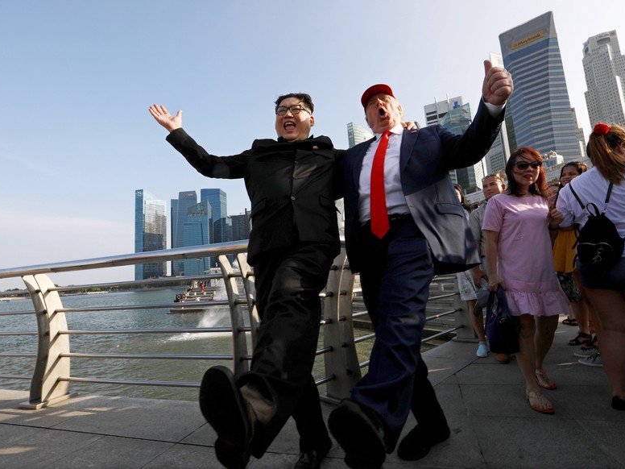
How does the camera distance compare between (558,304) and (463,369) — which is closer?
(558,304)

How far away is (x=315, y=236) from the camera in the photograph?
152cm

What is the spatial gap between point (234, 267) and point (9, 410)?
202 cm

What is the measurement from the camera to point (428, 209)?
1.46m

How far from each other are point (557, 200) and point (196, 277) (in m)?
2.24

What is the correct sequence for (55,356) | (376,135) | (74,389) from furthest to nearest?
(74,389) > (55,356) > (376,135)

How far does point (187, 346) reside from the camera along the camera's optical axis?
10.6 meters

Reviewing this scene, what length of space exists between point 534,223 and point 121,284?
278 centimetres

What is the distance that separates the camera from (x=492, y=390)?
2288 mm

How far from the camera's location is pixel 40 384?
8.92 ft

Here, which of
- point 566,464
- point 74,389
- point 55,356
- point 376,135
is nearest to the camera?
point 566,464

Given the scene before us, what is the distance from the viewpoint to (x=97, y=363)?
25.3 ft

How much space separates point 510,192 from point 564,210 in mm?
335

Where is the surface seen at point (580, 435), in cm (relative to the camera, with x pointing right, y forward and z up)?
(120, 158, -90)

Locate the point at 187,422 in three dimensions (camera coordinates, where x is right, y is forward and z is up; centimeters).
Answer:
(-71, 210, -107)

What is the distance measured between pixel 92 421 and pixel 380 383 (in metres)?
2.07

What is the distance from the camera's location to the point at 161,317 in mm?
33478

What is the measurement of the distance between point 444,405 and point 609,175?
1569 millimetres

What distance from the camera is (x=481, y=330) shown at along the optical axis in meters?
3.50

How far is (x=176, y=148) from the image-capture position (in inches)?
77.7

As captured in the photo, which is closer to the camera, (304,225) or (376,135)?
(304,225)

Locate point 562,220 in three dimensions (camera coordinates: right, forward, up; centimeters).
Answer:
(154, 217, 9)

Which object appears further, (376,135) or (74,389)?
(74,389)
